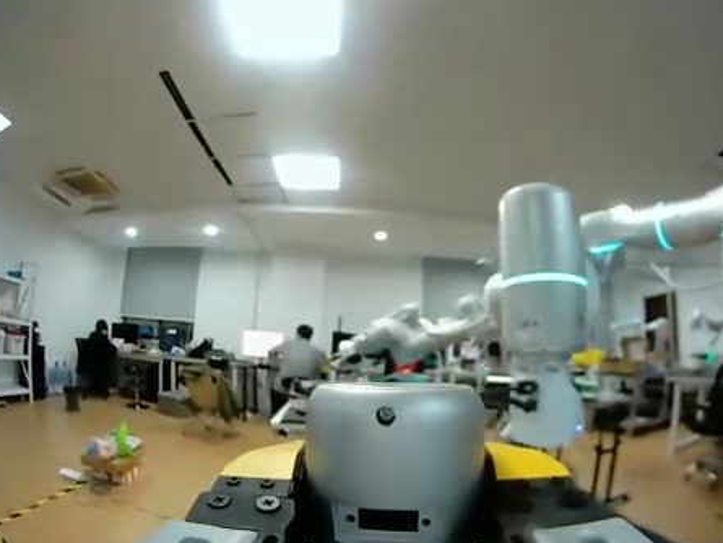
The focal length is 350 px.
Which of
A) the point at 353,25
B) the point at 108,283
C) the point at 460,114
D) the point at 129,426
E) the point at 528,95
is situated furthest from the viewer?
the point at 108,283

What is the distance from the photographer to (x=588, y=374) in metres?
3.640

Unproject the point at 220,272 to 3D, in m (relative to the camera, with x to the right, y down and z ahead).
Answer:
(-2.112, -0.016, 4.842)

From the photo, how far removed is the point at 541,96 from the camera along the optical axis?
185.4 cm

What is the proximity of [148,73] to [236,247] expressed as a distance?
11.169 ft

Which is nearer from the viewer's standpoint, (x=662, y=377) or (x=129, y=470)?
(x=129, y=470)

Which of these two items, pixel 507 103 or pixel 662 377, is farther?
pixel 662 377

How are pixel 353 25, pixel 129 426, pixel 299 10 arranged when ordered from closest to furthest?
pixel 299 10 < pixel 353 25 < pixel 129 426

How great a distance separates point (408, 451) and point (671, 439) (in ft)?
11.904

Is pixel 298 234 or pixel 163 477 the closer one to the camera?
pixel 163 477

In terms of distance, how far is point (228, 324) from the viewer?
4662 mm

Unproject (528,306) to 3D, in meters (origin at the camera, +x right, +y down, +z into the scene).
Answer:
(0.166, 0.033, 0.314)

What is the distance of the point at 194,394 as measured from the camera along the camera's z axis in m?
3.118

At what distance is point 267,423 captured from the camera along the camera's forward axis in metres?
3.972

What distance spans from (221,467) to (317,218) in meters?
2.907

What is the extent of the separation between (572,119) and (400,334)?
1.992 metres

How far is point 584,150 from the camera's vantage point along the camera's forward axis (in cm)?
229.4

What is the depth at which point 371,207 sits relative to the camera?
393.7 cm

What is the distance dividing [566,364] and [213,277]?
5136 millimetres

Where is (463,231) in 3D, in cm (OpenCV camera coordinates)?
(129.9, -52.2, 425.8)

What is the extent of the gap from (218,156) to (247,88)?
1.009m

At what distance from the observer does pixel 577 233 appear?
0.321 meters

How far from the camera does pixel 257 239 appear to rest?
4.819 m
